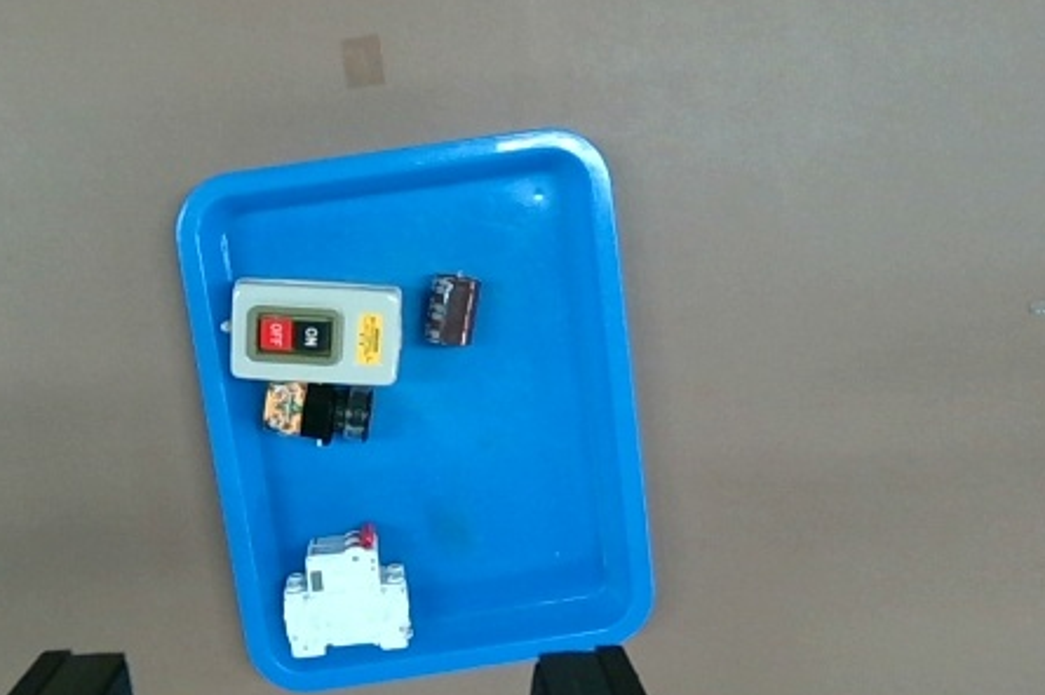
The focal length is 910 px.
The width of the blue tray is 259 mm.
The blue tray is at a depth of 595 mm.
